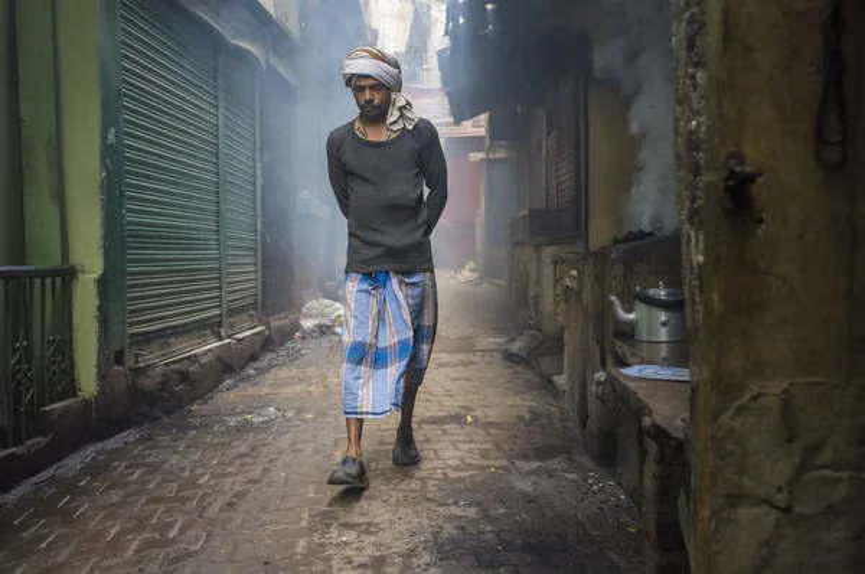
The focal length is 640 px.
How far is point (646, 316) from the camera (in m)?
2.811
